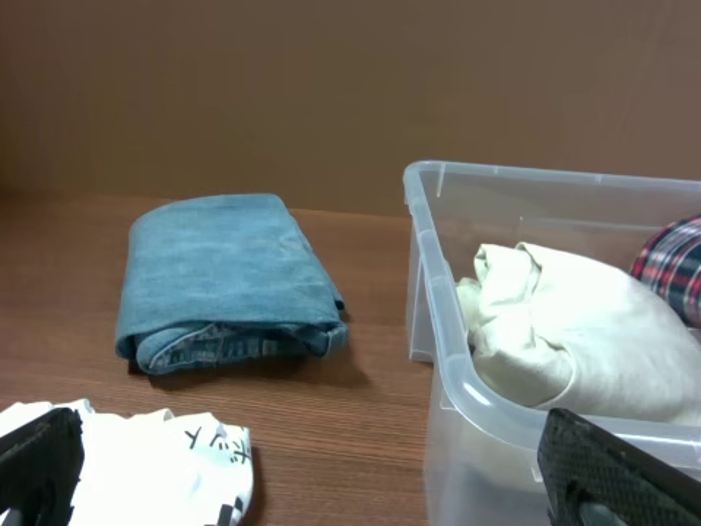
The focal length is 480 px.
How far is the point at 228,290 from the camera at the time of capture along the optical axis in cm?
35.9

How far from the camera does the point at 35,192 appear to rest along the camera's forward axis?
60.4 cm

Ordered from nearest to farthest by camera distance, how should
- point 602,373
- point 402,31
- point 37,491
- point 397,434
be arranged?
point 37,491 < point 602,373 < point 397,434 < point 402,31

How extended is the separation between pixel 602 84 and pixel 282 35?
355mm

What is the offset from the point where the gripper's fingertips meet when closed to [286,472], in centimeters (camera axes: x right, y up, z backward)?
(-3.0, -9.0, -18.4)

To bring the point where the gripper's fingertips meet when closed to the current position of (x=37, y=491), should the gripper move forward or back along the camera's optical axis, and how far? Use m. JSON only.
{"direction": "back", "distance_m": 0.018}

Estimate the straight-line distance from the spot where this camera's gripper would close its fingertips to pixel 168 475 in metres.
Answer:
0.18

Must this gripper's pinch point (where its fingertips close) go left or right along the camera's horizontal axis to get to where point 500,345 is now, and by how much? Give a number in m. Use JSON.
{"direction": "right", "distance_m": 0.089}

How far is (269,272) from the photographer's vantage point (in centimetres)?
39.1

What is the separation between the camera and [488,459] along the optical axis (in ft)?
0.60

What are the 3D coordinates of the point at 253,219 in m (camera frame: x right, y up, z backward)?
(-0.097, 0.043, -0.469)

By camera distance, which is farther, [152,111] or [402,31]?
[152,111]

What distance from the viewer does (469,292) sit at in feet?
1.14

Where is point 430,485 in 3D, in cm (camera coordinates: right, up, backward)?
(4.5, -12.7, -27.3)

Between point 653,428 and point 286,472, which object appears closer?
point 653,428

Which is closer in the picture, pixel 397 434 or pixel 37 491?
pixel 37 491

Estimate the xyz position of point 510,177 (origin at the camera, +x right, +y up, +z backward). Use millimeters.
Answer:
(125, 67, -382)

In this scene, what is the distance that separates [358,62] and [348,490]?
1.445 ft

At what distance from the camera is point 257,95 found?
21.78 inches

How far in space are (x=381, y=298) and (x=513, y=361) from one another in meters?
0.21

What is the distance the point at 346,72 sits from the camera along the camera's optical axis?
1.765 ft

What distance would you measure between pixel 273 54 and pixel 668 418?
489 mm

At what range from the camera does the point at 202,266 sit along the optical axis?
15.22 inches

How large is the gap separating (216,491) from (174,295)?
15.8 cm

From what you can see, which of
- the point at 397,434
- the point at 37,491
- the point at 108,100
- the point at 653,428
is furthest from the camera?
the point at 108,100

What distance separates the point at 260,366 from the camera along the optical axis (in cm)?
35.6

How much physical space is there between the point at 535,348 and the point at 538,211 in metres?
0.17
